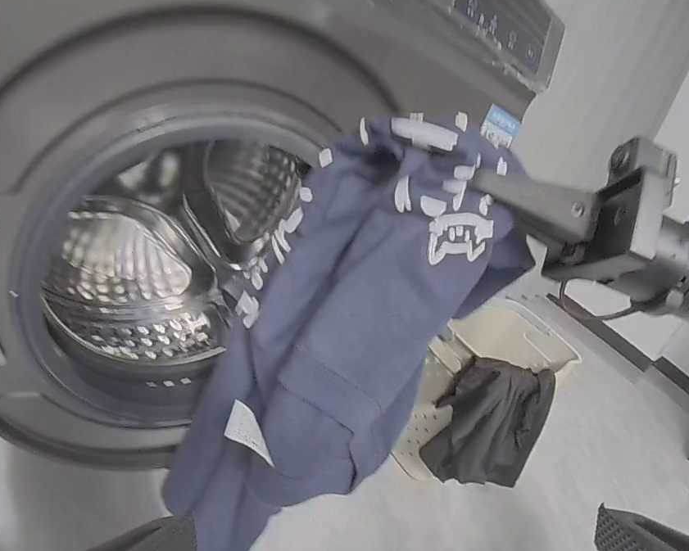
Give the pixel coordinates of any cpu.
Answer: I can't tell, because I don't see any cpu.
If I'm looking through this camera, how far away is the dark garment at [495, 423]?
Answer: Estimated at 0.698 m.
